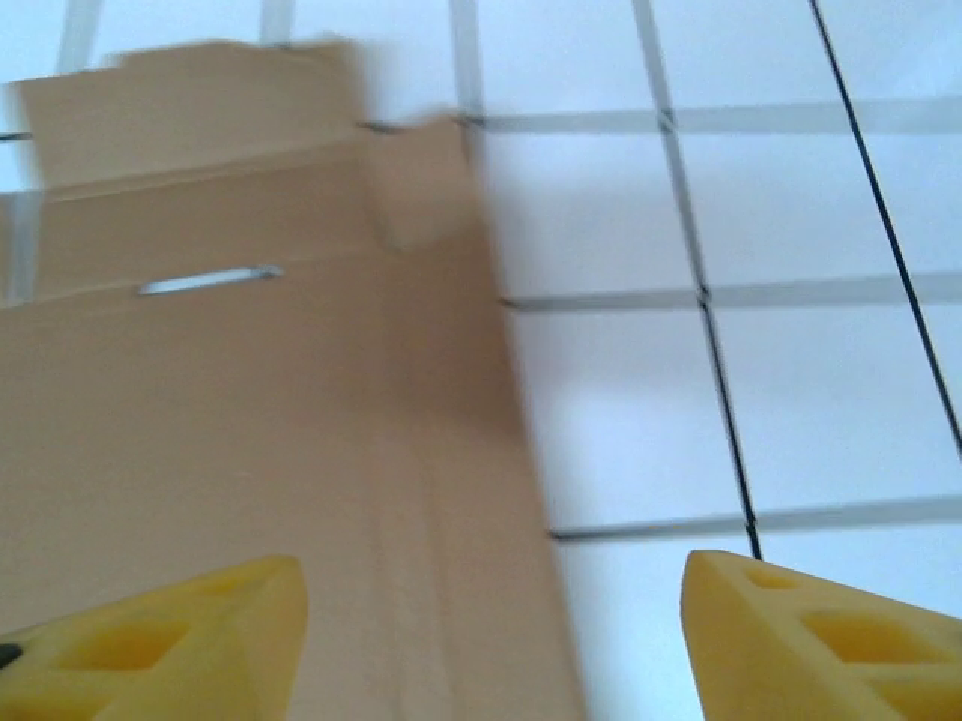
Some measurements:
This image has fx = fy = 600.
Input: Given the gripper's current pointing direction, how far ahead of the fingertips is the cardboard at 319,413? [millimeters] Leave out the unit.
Output: 143
Input: Is the cardboard at 319,413 found on the right side of the jaws from the camera's view?
Output: No
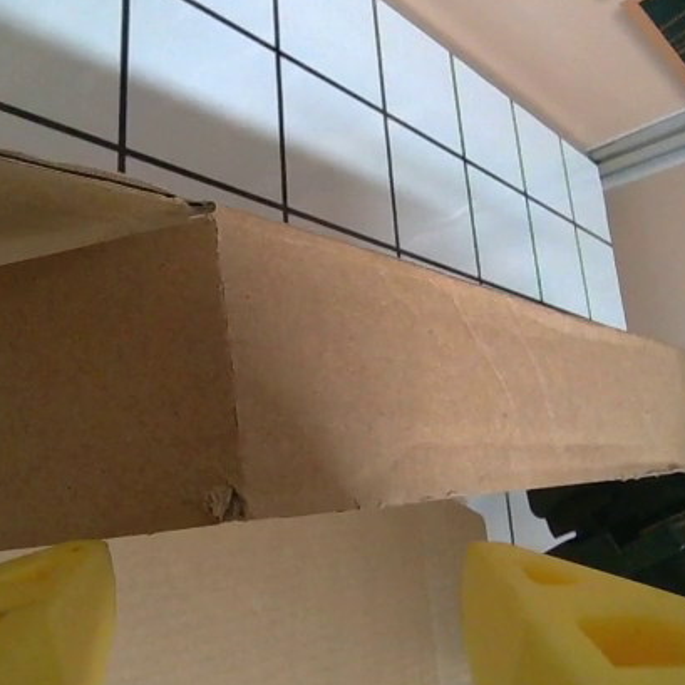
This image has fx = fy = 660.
Input: Given the gripper's current pointing direction, how far ahead of the fingertips is the box at 151,360? [millimeters] Leave out the unit.
Output: 18
Input: Is the box at 151,360 found on the right side of the jaws from the camera's view?
Output: No
